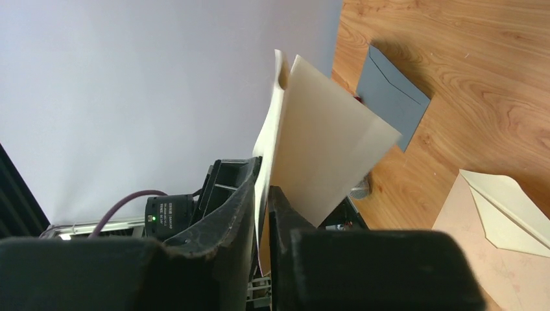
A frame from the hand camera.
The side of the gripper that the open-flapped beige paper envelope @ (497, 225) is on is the right.
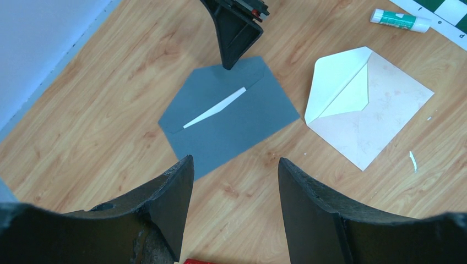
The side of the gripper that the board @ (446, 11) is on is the right.
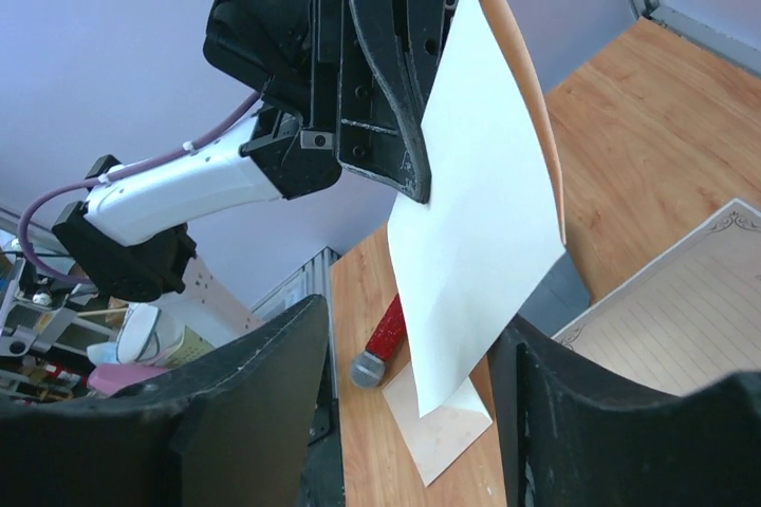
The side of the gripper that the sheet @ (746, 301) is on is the right.
